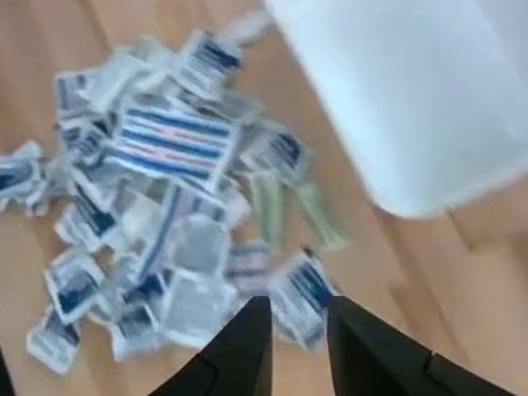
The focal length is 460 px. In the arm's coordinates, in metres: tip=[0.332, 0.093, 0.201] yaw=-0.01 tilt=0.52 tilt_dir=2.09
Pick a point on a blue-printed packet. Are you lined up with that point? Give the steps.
Blue-printed packet: pixel (303, 295)
Going straight down, the gripper lands at: (368, 297)
Offset right in the picture: about -0.046 m
Offset up in the picture: about 0.002 m
Picture right, in the arm's axes = (cos(yaw), sin(yaw)) = (cos(-0.01), sin(-0.01)) = (1.000, -0.010)
Picture up, in the arm's axes = (-sin(yaw), cos(yaw)) = (0.010, 1.000)
Move = offset right * picture right + offset up * picture up = -0.046 * (1.000, -0.010) + 0.002 * (0.010, 1.000) = (-0.046, 0.002) m
New position = tip + move = (0.332, 0.093) + (-0.046, 0.002) = (0.286, 0.095) m
Distance to move = sqrt((-0.046)^2 + 0.002^2) = 0.046 m
Lined up (within 0.02 m)? 0.046 >= 0.02, so no
